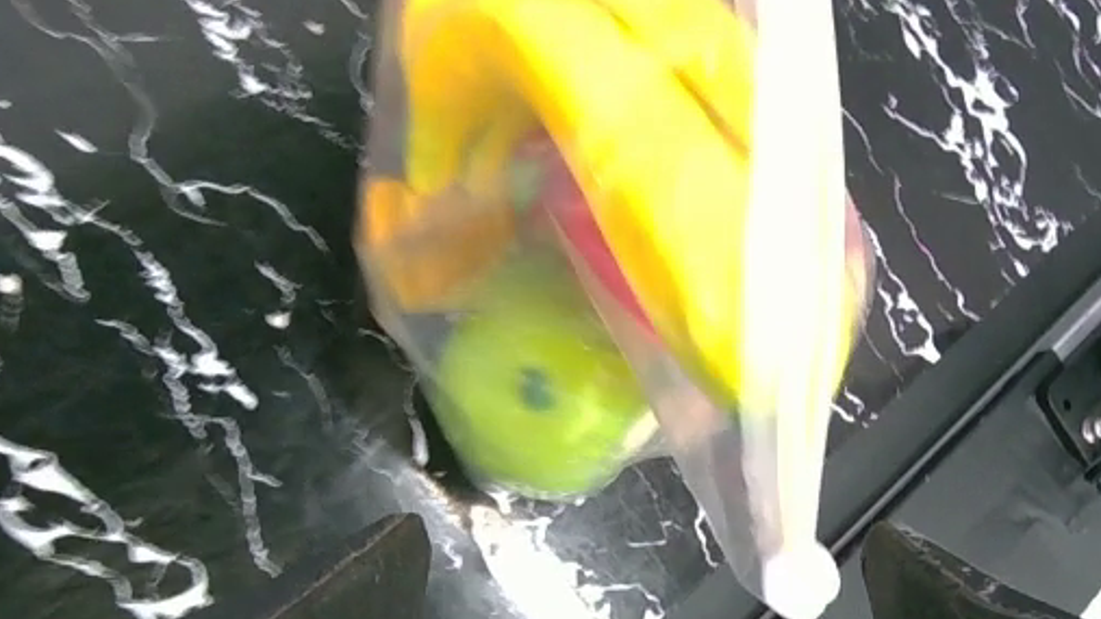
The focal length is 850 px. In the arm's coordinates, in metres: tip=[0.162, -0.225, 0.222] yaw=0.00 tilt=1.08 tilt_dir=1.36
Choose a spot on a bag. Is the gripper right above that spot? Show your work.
Bag: pixel (613, 261)
Going straight down, the gripper lands at: (459, 566)
Gap right in the image: about 0.004 m
Gap up in the image: about 0.066 m
Image right, in the arm's axes = (cos(yaw), sin(yaw)) = (cos(0.00), sin(0.00)) = (1.000, 0.000)
Image up, in the arm's axes = (-sin(yaw), cos(yaw)) = (0.000, 1.000)
Move = gap right * image right + gap up * image up = 0.004 * (1.000, 0.000) + 0.066 * (0.000, 1.000) = (0.004, 0.066) m
Target = tip + move = (0.162, -0.225) + (0.004, 0.066) = (0.166, -0.159) m
Length of the move = sqrt(0.004^2 + 0.066^2) = 0.066 m
Lined up (within 0.02 m)? 0.066 >= 0.02, so no
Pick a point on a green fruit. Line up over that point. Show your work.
Green fruit: pixel (539, 402)
Going straight down, the gripper lands at: (459, 566)
Gap right in the image: about 0.006 m
Gap up in the image: about 0.048 m
Image right, in the arm's axes = (cos(yaw), sin(yaw)) = (cos(0.00), sin(0.00)) = (1.000, 0.000)
Image up, in the arm's axes = (-sin(yaw), cos(yaw)) = (0.000, 1.000)
Move = gap right * image right + gap up * image up = 0.006 * (1.000, 0.000) + 0.048 * (0.000, 1.000) = (0.006, 0.048) m
Target = tip + move = (0.162, -0.225) + (0.006, 0.048) = (0.168, -0.177) m
Length of the move = sqrt(0.006^2 + 0.048^2) = 0.048 m
Already lined up (within 0.02 m)? 0.048 >= 0.02, so no
